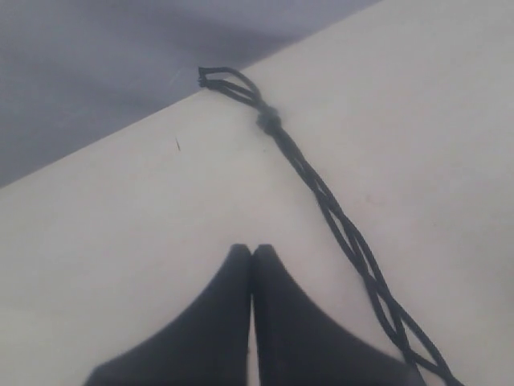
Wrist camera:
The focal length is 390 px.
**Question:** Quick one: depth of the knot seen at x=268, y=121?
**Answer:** 20.7 inches

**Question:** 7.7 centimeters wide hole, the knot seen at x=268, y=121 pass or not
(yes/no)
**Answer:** Yes

